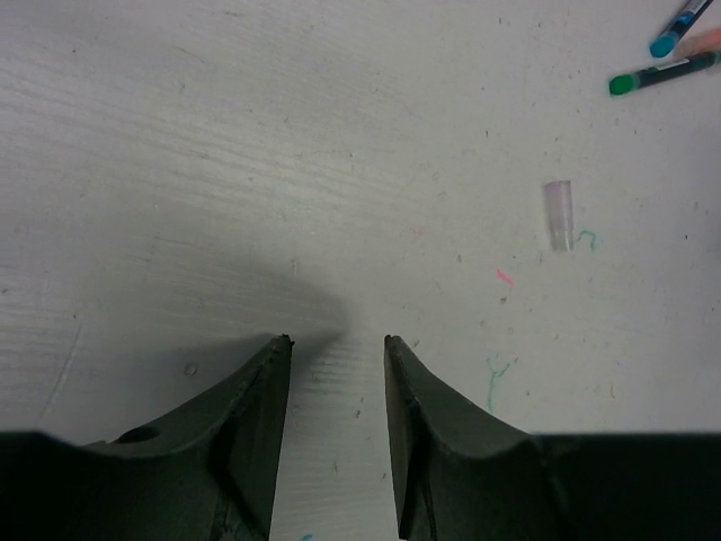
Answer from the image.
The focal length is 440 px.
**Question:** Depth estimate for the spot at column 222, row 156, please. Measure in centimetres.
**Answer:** That's 13.6 centimetres.

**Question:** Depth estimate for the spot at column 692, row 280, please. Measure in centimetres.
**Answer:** That's 28.0 centimetres.

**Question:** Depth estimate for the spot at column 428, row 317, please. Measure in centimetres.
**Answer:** That's 18.0 centimetres.

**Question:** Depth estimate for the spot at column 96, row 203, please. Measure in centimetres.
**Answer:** That's 12.1 centimetres.

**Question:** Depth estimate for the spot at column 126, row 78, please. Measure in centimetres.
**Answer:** That's 12.1 centimetres.

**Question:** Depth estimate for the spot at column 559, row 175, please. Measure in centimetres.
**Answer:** That's 21.0 centimetres.

